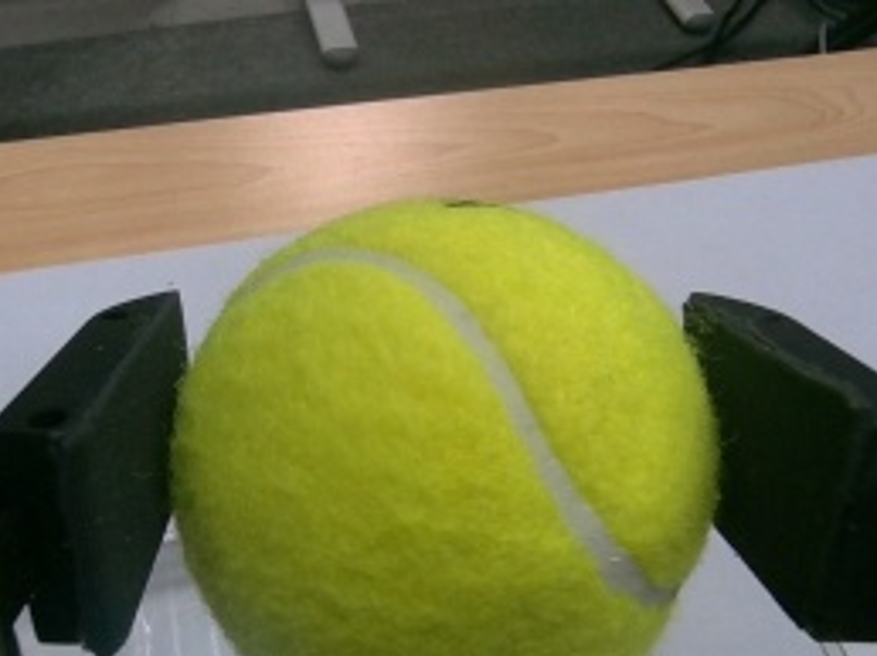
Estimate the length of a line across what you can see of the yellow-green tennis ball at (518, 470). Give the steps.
Actual size: about 6.8 cm
Edge pixels: (175, 470), (715, 470)
Size in the image = 715 - 175 = 540 px
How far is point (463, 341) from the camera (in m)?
0.08
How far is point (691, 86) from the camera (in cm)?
39.9
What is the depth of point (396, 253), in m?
0.09
